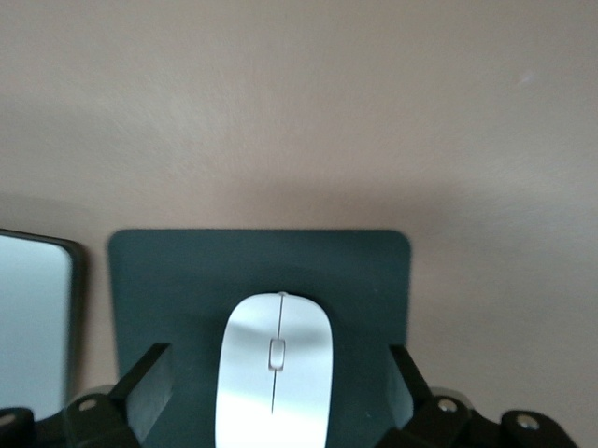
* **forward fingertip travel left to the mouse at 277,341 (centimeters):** 2.2
